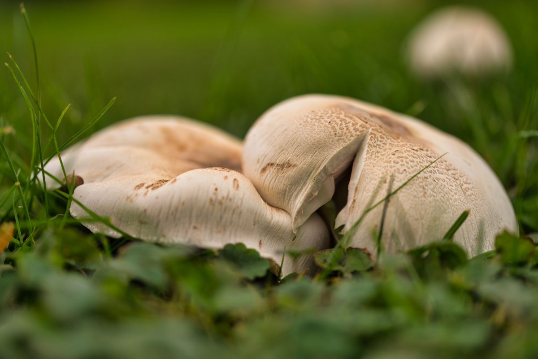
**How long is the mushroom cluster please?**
I'd put the mushroom cluster at 6.0 inches.

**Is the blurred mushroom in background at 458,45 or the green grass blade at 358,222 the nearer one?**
The closer one is the green grass blade.

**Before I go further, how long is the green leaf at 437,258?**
Roughly 0.7 inches.

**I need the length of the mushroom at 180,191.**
It's about 3.5 inches long.

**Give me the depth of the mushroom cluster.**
Somewhere near 10.2 inches.

